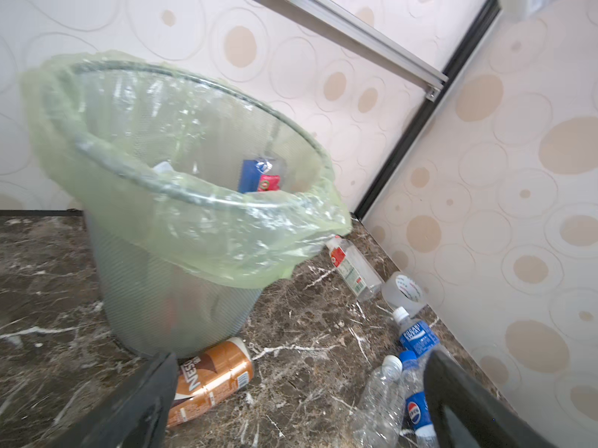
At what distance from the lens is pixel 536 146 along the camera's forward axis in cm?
54.5

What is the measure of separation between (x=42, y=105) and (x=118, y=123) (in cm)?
11.8

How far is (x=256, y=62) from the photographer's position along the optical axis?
0.459m

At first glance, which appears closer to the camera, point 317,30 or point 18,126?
point 18,126

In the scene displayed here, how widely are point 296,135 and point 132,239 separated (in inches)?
9.56

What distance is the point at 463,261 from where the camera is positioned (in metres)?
0.665

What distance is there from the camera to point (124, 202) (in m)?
0.163

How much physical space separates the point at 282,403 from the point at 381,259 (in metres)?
0.475

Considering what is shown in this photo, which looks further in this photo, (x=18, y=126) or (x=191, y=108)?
(x=18, y=126)

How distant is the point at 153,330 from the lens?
11.19 inches

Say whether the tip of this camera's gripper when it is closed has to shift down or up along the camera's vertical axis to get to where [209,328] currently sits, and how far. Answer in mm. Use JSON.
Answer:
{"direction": "down", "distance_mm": 68}

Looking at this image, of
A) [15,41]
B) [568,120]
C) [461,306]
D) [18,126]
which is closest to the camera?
[15,41]

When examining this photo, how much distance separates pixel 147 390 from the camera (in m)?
0.076

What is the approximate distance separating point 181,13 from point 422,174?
0.678 metres

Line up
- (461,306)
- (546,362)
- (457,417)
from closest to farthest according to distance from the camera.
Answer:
1. (457,417)
2. (546,362)
3. (461,306)

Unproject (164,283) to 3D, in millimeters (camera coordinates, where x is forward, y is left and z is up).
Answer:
(232, 125, -52)

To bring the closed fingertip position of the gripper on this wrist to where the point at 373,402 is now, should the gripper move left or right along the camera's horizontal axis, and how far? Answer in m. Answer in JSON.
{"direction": "right", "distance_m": 0.122}

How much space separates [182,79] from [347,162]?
1.669 feet

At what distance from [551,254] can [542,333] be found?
164 millimetres

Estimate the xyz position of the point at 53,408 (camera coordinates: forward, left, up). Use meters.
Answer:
(0.267, 0.262, -0.185)

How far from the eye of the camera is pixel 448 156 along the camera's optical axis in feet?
2.262

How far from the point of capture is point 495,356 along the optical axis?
2.007ft

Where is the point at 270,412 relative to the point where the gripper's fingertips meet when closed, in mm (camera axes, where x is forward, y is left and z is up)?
(250, 39, -192)

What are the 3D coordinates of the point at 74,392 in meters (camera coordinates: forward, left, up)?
(0.283, 0.254, -0.178)

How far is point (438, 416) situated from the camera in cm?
8.4

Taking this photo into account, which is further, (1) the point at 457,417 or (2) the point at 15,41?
(2) the point at 15,41

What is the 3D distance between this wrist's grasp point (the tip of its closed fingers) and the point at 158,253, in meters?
0.138
